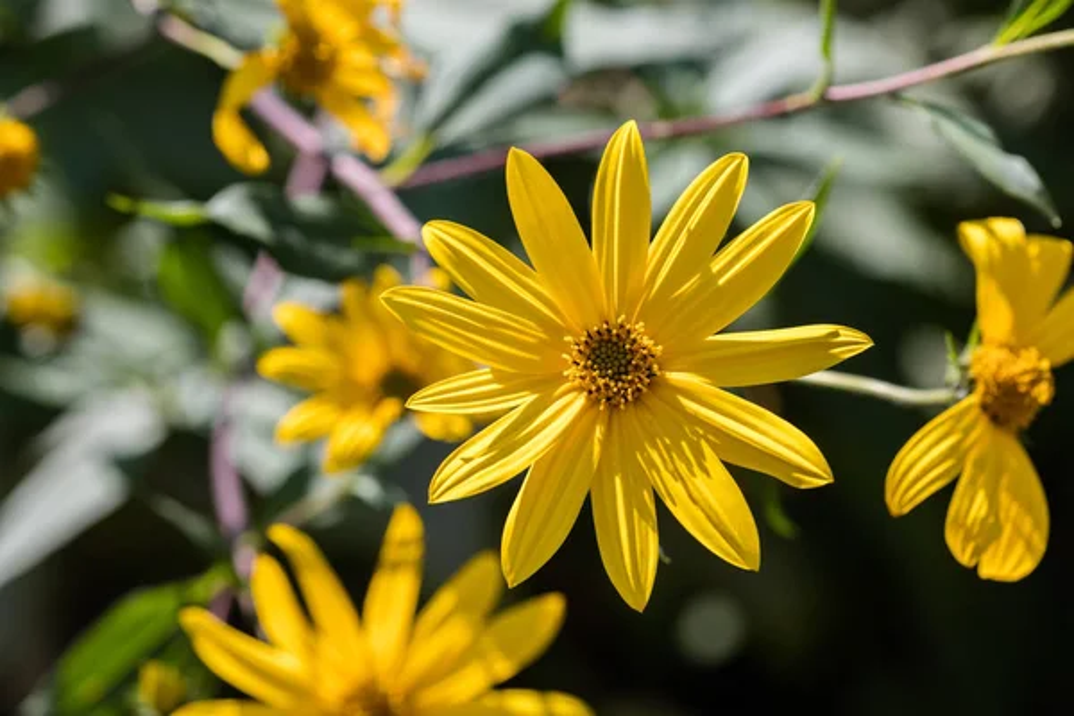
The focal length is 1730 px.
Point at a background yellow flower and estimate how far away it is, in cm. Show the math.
Pixel: (997, 405)
Edges: (969, 566), (1019, 222)
Apparent size = √((1019 - 969)² + (566 - 222)²) = 348 px
True size ≈ 5.7 cm
Distance = focal length · true size / apparent size = 1730 · 5.7 / 348 = 28.3 cm
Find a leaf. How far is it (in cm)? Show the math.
Pixel: (303, 230)
Edges: (208, 203), (412, 251)
Apparent size = √((412 - 208)² + (251 - 203)²) = 210 px
True size ≈ 3.7 cm
Distance = focal length · true size / apparent size = 1730 · 3.7 / 210 = 30.5 cm
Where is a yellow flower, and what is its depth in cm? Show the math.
Pixel: (620, 362)
Edges: (613, 136), (645, 602)
Apparent size = √((645 - 613)² + (602 - 136)²) = 467 px
True size ≈ 7.3 cm
Distance = focal length · true size / apparent size = 1730 · 7.3 / 467 = 27.0 cm
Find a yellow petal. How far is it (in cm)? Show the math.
Pixel: (768, 355)
Edges: (663, 367), (870, 342)
Apparent size = √((870 - 663)² + (367 - 342)²) = 209 px
True size ≈ 3.2 cm
Distance = focal length · true size / apparent size = 1730 · 3.2 / 209 = 26.5 cm
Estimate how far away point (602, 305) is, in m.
0.280
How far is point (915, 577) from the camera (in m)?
0.429
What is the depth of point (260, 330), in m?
0.371
